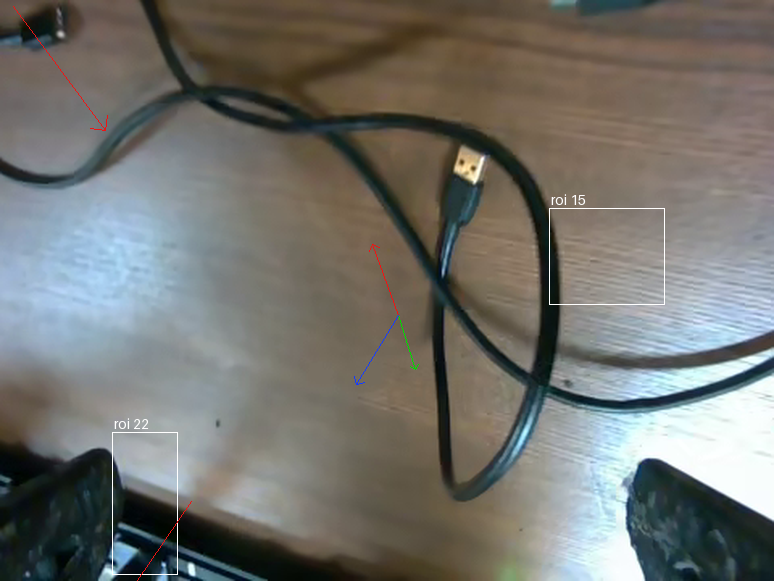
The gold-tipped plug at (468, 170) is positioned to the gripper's right.
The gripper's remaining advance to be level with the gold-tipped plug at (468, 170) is 139 mm.
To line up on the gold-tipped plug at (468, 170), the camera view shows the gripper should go up.
